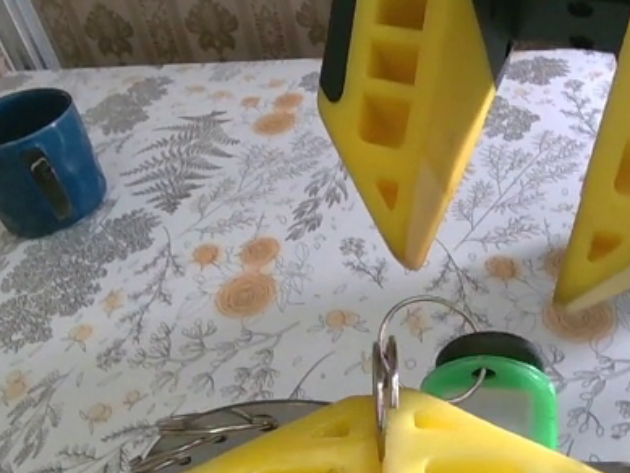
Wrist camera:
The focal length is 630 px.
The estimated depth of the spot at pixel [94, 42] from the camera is 32in.
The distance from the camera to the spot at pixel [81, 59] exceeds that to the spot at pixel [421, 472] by 30in.
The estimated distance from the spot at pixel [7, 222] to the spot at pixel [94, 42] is 15in.
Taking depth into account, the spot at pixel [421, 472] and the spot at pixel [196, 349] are 13in apart.
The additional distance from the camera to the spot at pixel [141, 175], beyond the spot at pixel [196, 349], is 6in.
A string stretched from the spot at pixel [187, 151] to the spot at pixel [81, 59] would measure 14in.
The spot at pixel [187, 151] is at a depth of 22in.
